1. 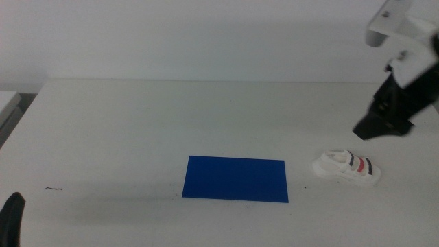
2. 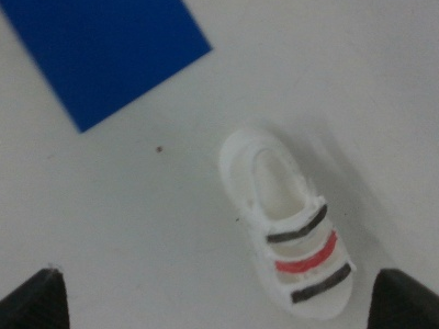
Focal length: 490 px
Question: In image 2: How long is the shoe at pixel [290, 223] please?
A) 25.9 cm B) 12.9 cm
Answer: B)

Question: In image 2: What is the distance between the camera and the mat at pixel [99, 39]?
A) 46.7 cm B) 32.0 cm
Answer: B)

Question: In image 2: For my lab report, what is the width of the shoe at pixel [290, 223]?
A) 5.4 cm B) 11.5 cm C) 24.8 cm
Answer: A)

